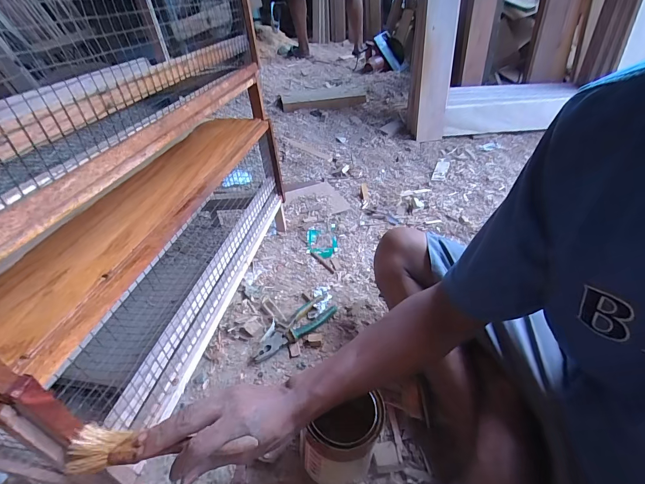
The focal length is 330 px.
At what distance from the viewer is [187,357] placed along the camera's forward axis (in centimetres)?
51.0

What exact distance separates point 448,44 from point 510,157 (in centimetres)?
47.0

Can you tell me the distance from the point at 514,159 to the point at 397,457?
1069 millimetres

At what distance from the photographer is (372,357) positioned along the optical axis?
14.80 inches

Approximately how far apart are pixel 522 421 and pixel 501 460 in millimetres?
59

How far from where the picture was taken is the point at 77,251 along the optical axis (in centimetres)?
39.9

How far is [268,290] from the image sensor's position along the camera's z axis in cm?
76.1

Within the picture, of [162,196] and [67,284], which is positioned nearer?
[67,284]

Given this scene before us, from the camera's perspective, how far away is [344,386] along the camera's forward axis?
37.4cm

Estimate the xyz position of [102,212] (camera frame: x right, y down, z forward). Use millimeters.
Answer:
(-309, -42, 470)

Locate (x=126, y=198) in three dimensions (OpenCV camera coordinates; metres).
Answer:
(-0.293, -0.065, 0.499)

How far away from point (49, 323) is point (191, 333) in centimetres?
22.7

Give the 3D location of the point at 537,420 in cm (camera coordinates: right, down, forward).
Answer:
(26.7, 22.2, 41.5)

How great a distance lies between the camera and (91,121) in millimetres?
326

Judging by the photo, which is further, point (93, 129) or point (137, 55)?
point (137, 55)

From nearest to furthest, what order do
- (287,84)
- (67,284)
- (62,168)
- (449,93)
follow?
(62,168) → (67,284) → (449,93) → (287,84)

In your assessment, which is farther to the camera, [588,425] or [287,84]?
[287,84]

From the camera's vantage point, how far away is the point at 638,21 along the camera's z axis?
1109 mm

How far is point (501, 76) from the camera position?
63.65 inches

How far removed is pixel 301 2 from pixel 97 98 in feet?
8.632

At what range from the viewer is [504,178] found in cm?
108.6

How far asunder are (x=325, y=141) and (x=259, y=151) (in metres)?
0.652

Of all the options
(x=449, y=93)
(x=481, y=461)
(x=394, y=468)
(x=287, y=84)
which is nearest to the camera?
(x=481, y=461)
